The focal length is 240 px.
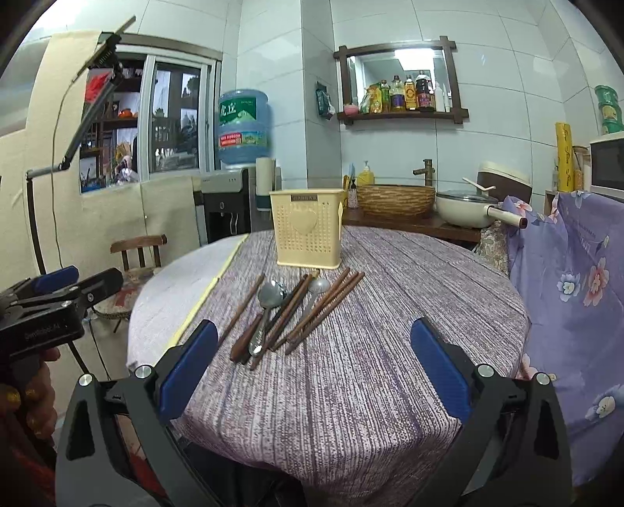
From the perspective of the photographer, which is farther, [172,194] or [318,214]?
[172,194]

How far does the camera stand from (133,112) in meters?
0.842

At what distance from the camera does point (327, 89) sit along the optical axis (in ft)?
3.846

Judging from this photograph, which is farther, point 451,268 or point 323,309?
point 451,268

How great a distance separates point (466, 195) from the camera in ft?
2.444

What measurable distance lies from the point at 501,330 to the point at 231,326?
1.191 feet

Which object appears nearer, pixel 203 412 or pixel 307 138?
pixel 203 412

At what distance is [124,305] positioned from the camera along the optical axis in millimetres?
527

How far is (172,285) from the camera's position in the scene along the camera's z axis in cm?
41.2

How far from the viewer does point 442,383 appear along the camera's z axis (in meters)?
0.072

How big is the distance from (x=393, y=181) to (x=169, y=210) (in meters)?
1.213

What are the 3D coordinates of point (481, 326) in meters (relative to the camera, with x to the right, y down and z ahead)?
(0.225, 0.100, 0.252)

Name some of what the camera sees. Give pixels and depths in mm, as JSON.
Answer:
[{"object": "large spoon", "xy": [269, 296], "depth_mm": 346}, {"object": "smaller spoon", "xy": [319, 285], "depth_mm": 386}, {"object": "striped cloth", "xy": [390, 332], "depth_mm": 273}, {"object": "cream utensil holder", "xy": [308, 234], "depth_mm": 471}]

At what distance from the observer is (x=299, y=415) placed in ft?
0.541

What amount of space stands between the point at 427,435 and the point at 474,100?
1.472 metres

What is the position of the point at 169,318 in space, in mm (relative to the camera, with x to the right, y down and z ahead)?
(-214, 99, 302)

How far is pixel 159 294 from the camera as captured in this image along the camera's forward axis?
373 mm

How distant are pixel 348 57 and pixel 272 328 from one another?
1.612m
